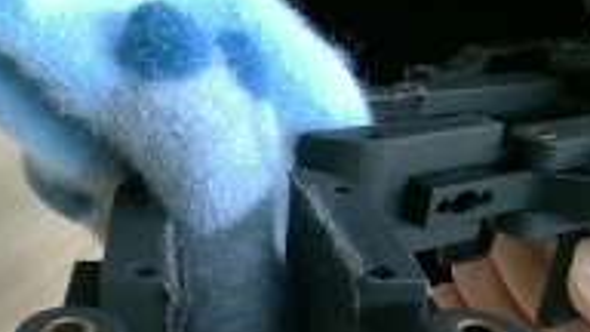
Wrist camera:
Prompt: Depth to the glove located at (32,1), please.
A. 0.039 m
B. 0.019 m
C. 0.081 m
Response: C

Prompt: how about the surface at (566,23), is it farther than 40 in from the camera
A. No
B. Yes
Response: A

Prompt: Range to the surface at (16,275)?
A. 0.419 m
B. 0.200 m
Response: B

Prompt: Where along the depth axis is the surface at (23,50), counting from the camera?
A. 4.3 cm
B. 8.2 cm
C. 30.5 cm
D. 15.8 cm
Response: B

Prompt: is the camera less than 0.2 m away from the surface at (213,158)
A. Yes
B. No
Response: A

